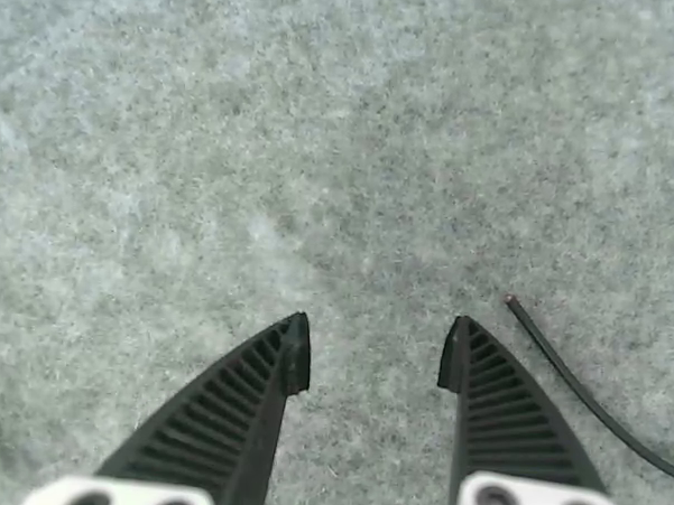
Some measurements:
Relative to the camera, the point at (439, 213) sits at a depth of seventeen centimetres.
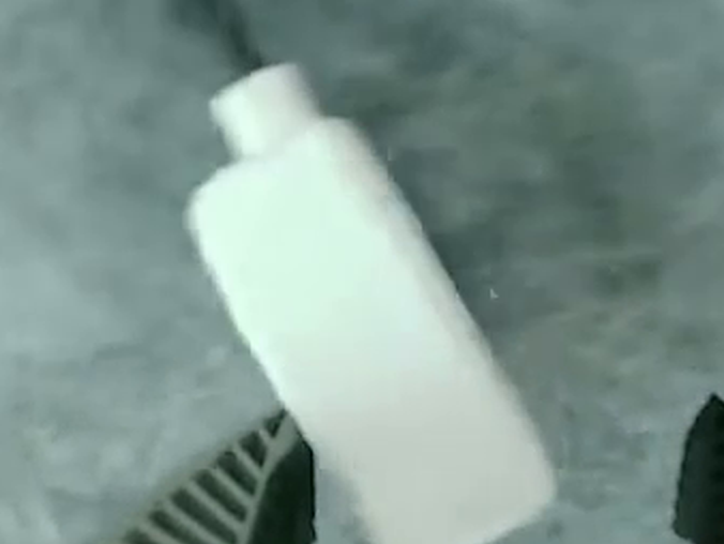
Relative to the camera, the point at (223, 82) sits at a depth of twelve centimetres.
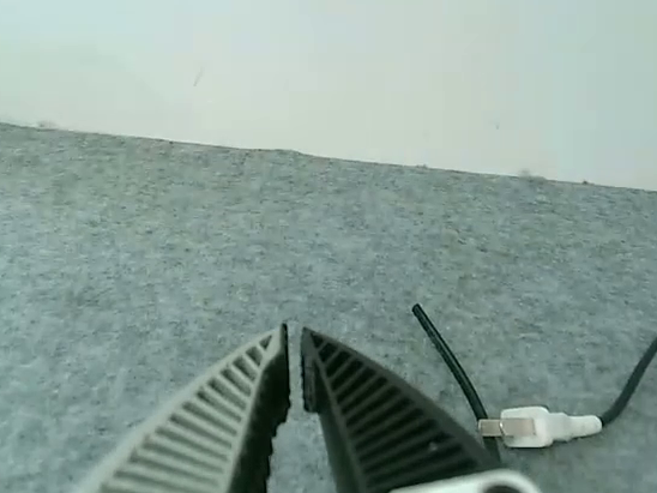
Relative to the camera, the point at (373, 68) sits at a depth of forty centimetres.
